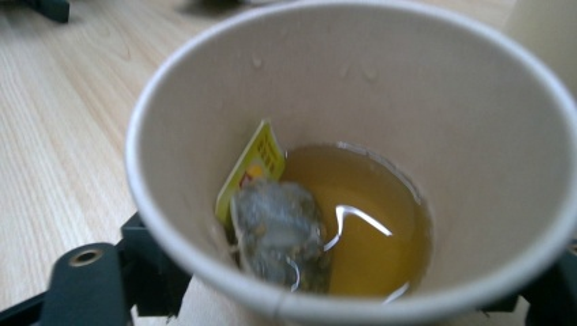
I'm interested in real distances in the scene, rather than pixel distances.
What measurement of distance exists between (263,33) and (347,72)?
0.026 meters

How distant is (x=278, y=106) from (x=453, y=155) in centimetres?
5.0

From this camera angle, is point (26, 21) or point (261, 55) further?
point (26, 21)

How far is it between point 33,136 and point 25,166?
2.4cm

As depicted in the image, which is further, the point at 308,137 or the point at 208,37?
the point at 308,137

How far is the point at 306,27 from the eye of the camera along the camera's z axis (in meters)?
0.076

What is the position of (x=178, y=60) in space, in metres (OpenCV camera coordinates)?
(-0.024, -0.022, 0.064)

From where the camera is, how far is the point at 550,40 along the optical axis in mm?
91

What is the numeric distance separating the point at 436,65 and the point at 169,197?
66 mm

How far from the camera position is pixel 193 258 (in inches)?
1.30

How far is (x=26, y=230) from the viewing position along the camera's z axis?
5.31 inches

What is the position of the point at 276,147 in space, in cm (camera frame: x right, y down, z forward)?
(-0.3, -0.5, 8.7)

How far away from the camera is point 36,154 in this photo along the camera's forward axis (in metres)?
0.165

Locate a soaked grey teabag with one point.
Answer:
[283, 235]

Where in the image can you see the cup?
[354, 163]

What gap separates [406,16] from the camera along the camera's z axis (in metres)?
0.069

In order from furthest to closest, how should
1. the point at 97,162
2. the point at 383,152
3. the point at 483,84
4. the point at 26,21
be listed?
the point at 26,21
the point at 97,162
the point at 383,152
the point at 483,84

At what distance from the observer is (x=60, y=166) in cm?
15.8

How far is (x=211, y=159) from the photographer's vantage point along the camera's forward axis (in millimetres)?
70
